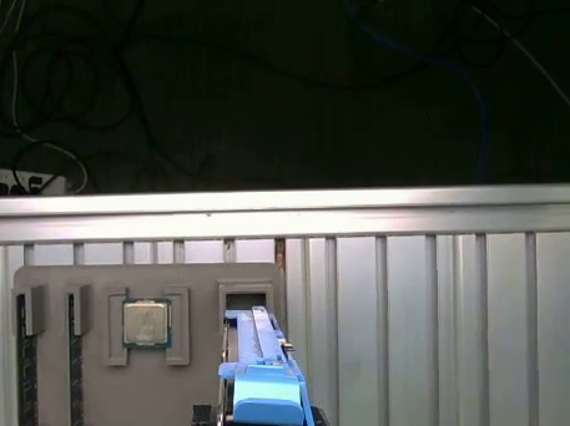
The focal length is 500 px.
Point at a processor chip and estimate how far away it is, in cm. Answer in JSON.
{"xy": [146, 317], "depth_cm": 37.0}
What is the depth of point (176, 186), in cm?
122.9
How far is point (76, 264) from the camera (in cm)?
38.4
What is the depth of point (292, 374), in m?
0.14
